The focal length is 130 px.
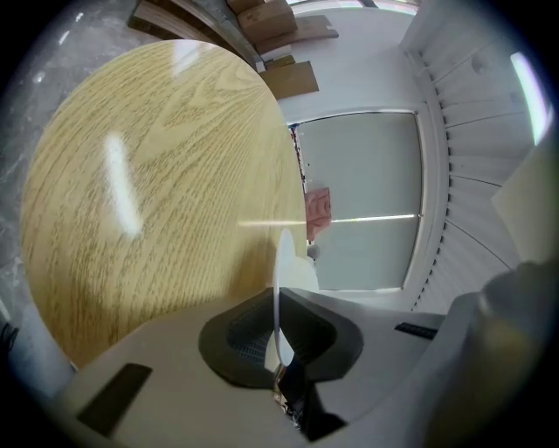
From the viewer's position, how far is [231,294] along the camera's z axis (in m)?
0.102

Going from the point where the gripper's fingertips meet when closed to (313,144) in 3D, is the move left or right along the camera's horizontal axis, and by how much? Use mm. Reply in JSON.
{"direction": "right", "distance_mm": 552}

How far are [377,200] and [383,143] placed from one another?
906mm

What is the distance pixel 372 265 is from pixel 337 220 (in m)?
1.187

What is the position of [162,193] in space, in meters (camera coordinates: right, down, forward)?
(-0.059, -0.016, 0.055)

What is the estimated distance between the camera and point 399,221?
175.9 cm

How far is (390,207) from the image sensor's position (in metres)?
1.752

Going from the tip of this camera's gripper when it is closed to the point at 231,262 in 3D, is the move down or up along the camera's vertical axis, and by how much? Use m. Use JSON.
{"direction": "up", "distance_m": 0.021}

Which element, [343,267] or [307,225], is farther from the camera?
[343,267]

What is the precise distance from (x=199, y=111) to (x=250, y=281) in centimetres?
15.6

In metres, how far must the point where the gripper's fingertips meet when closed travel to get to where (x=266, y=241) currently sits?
0.073

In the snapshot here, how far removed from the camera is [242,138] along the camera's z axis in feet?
0.406

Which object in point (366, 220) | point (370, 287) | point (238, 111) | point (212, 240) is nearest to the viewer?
point (212, 240)

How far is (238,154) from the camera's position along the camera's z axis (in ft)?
0.387

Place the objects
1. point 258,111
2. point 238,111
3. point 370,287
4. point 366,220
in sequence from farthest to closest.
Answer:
1. point 370,287
2. point 366,220
3. point 258,111
4. point 238,111

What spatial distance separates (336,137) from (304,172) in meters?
0.739

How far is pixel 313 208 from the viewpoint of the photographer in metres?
1.947

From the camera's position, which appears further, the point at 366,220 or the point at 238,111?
the point at 366,220

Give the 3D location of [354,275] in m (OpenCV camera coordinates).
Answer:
(1.550, 1.022, 2.329)

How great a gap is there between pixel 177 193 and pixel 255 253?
0.099 m

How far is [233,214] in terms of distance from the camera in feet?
0.364

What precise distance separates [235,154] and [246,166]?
21 mm

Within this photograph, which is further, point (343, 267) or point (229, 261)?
point (343, 267)

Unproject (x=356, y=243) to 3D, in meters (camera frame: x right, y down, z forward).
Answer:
(1.420, 0.346, 2.122)

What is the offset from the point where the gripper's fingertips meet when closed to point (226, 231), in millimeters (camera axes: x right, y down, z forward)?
(-48, -48, -8)

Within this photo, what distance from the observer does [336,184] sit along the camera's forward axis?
6.294 ft

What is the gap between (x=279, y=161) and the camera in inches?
9.48
